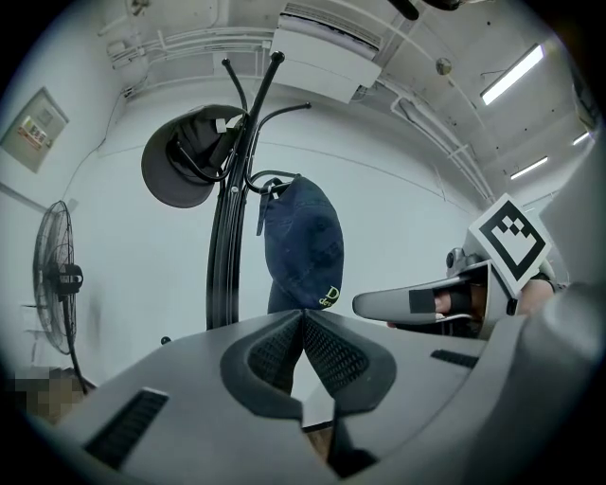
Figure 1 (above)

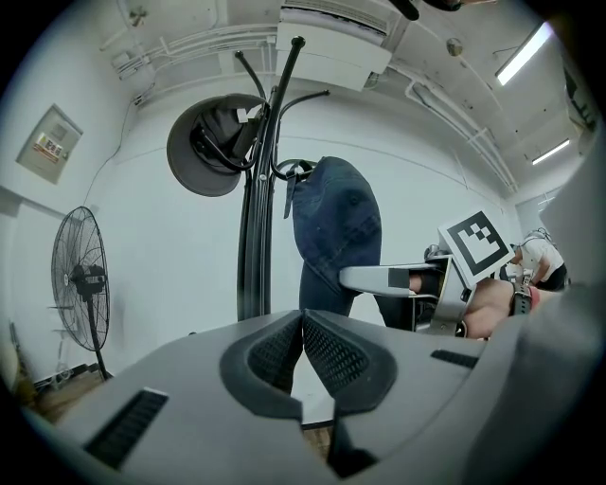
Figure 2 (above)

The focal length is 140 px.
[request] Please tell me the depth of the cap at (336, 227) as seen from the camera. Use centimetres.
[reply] 15.7
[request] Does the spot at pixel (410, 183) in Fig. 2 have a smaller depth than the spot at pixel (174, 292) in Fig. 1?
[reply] No.
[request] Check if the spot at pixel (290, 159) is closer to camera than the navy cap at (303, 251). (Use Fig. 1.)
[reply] No.
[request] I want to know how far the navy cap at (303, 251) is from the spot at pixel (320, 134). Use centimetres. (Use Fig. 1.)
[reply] 153.6
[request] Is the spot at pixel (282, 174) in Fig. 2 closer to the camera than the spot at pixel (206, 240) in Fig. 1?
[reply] Yes.
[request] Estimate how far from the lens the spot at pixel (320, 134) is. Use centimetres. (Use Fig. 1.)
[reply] 123.5
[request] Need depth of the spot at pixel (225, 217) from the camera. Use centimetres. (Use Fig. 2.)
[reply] 78.5
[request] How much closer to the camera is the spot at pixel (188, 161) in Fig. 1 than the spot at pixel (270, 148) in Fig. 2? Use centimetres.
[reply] 7.6
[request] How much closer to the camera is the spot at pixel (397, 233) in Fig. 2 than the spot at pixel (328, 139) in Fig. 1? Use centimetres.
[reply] 24.2
